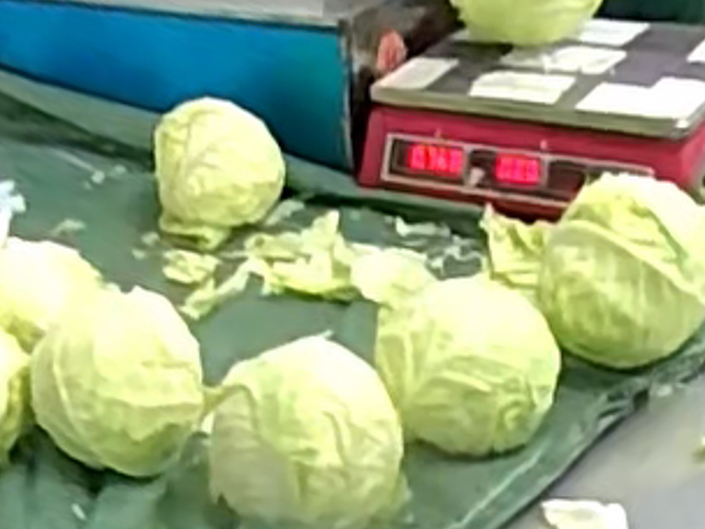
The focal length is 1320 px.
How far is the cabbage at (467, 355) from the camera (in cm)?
88.0
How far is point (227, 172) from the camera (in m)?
1.165
